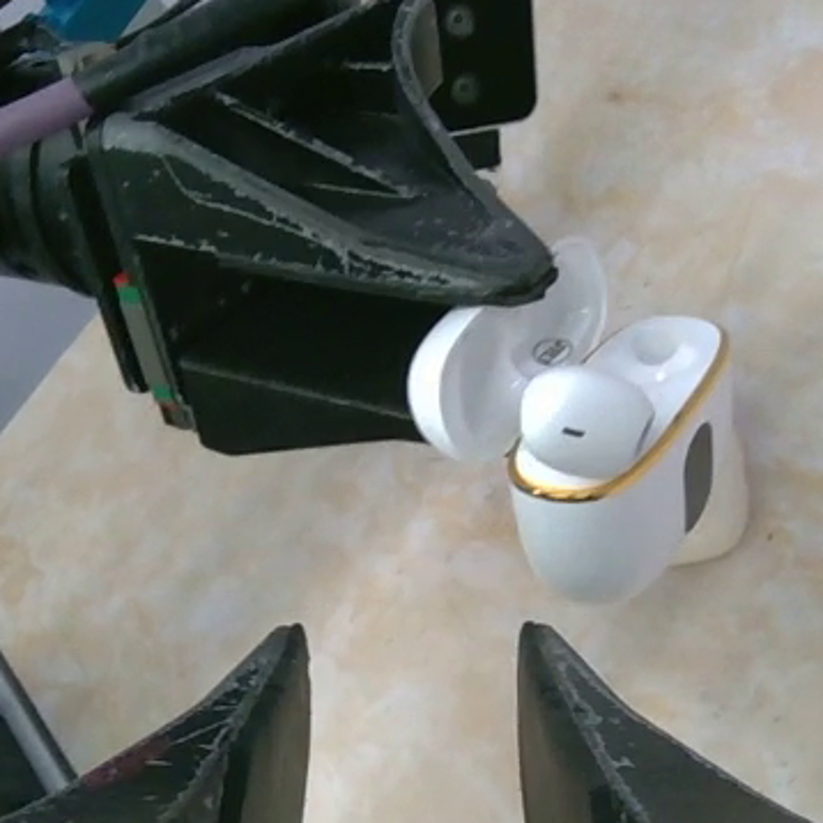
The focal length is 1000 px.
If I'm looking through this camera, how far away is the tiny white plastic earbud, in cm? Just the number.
13.8
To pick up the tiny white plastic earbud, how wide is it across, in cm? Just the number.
1.8
